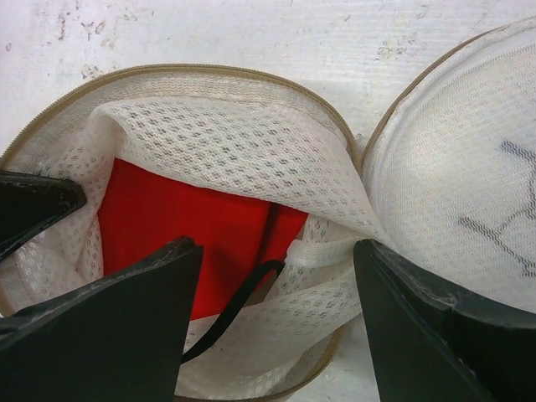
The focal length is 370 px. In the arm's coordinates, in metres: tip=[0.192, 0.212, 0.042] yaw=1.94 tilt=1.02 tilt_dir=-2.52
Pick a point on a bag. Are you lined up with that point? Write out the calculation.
Bag: at (512, 123)
Spot straight below the gripper: (276, 244)
Error right in the picture ≈ 0.094 m
Error up in the picture ≈ 0.053 m
Picture right, in the arm's axes = (cos(yaw), sin(yaw)) = (cos(1.94), sin(1.94)) = (-0.361, 0.933)
Picture up, in the arm's axes = (-sin(yaw), cos(yaw)) = (-0.933, -0.361)
Move = error right × picture right + error up × picture up = 0.094 × (-0.361, 0.933) + 0.053 × (-0.933, -0.361) = (-0.083, 0.069) m
Target = tip + move = (0.192, 0.212) + (-0.083, 0.069) = (0.109, 0.281) m
Distance to move = √((-0.083)² + 0.069²) = 0.108 m
Lined up (within 0.02 m)? 0.108 ≥ 0.02, so no
